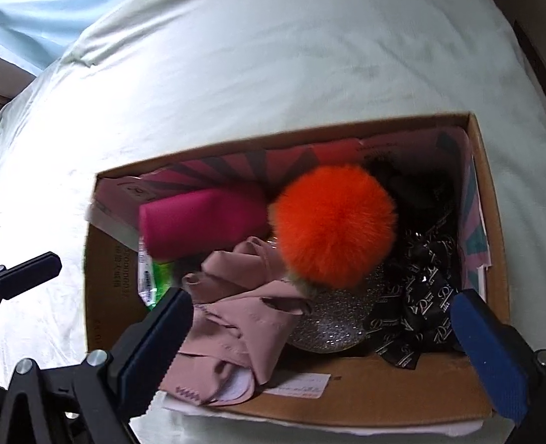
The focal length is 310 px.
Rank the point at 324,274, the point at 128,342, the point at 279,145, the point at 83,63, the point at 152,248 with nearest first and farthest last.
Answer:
1. the point at 128,342
2. the point at 324,274
3. the point at 279,145
4. the point at 152,248
5. the point at 83,63

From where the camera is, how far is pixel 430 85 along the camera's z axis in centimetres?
23.3

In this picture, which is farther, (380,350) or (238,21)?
(238,21)

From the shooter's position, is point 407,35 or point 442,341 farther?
point 407,35

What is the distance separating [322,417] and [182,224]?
146 millimetres

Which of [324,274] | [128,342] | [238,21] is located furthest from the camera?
[238,21]

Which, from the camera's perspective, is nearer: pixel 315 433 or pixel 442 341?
pixel 442 341

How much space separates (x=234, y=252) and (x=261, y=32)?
0.957 feet

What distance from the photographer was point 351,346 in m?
0.19

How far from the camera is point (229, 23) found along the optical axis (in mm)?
361

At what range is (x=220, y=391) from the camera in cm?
16.4

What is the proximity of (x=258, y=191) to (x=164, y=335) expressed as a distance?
13.7cm

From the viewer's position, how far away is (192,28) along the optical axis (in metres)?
0.39

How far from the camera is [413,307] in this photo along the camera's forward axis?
0.17 meters

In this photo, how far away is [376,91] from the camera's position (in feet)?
0.84

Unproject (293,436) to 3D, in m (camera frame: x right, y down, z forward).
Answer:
(0.011, 0.192, 0.225)

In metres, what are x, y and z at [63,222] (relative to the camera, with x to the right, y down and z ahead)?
(-0.362, 0.007, 0.435)

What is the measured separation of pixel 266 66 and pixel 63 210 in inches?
16.20

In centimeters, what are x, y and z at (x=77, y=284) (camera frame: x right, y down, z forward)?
(-30.2, 9.8, 39.0)

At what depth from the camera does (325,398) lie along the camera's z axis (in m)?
0.15

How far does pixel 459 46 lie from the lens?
22.5cm

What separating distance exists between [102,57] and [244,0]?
1.160 feet

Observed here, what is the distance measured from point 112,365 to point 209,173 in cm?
16.4
